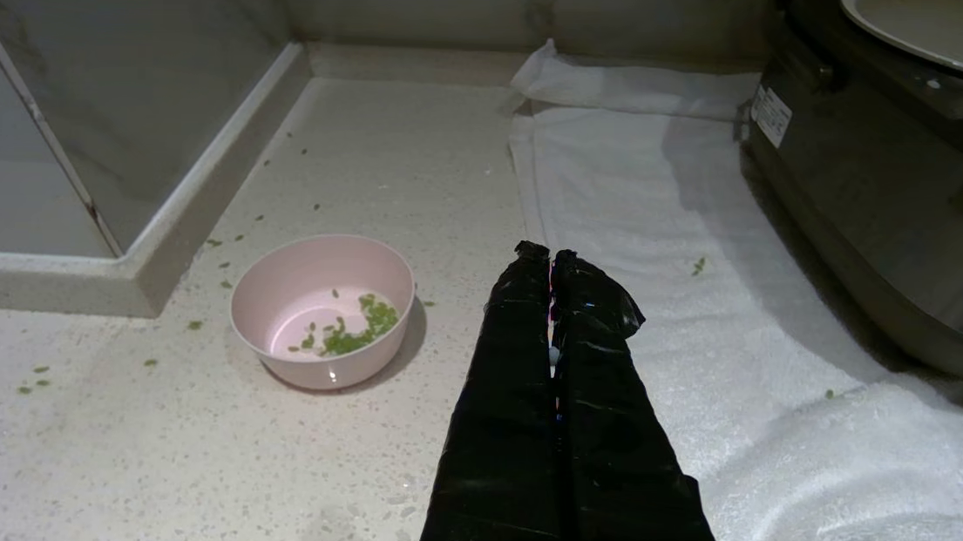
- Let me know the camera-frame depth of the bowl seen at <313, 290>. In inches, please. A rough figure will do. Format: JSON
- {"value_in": 17}
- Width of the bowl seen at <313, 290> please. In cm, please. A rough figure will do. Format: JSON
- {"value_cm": 12}
